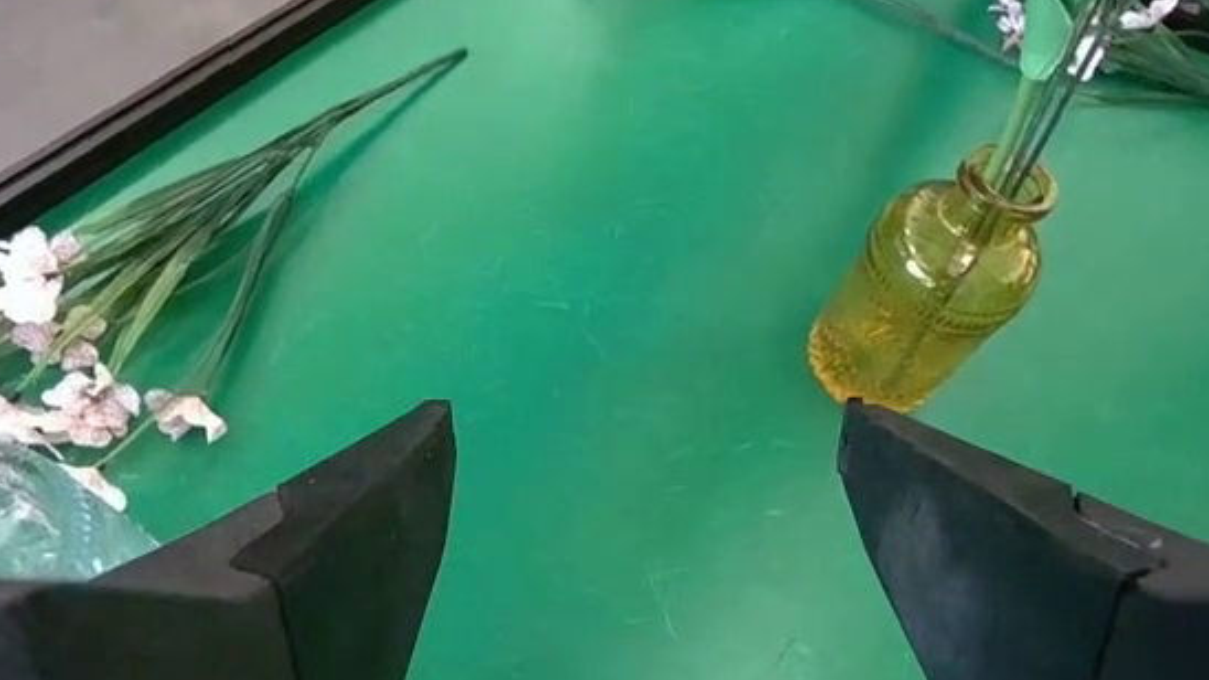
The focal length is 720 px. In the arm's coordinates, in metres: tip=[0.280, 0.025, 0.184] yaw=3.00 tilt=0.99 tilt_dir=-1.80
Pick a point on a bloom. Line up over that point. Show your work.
Bloom: at (182, 411)
Where the gripper would land: (556, 660)
Gap right in the image ~ -0.155 m
Gap up in the image ~ 0.087 m
Image right, in the arm's axes = (cos(yaw), sin(yaw)) = (cos(3.00), sin(3.00)) = (-0.990, 0.141)
Image up, in the arm's axes = (-sin(yaw), cos(yaw)) = (-0.141, -0.990)
Move = gap right * image right + gap up * image up = -0.155 * (-0.990, 0.141) + 0.087 * (-0.141, -0.990) = (0.141, -0.108) m
Goal = tip + move = (0.280, 0.025) + (0.141, -0.108) = (0.421, -0.083) m
Distance to move = sqrt(0.141**2 + (-0.108)**2) = 0.178 m
Lined up before moving (within 0.02 m)? 0.178 >= 0.02, so no
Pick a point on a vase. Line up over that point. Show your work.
Vase: at (938, 285)
Where the gripper would land: (556, 660)
Gap right in the image ~ 0.130 m
Gap up in the image ~ 0.110 m
Image right, in the arm's axes = (cos(yaw), sin(yaw)) = (cos(3.00), sin(3.00)) = (-0.990, 0.141)
Image up, in the arm's axes = (-sin(yaw), cos(yaw)) = (-0.141, -0.990)
Move = gap right * image right + gap up * image up = 0.130 * (-0.990, 0.141) + 0.110 * (-0.141, -0.990) = (-0.144, -0.091) m
Goal = tip + move = (0.280, 0.025) + (-0.144, -0.091) = (0.136, -0.066) m
Distance to move = sqrt((-0.144)**2 + (-0.091)**2) = 0.170 m
Lined up before moving (within 0.02 m)? 0.170 >= 0.02, so no
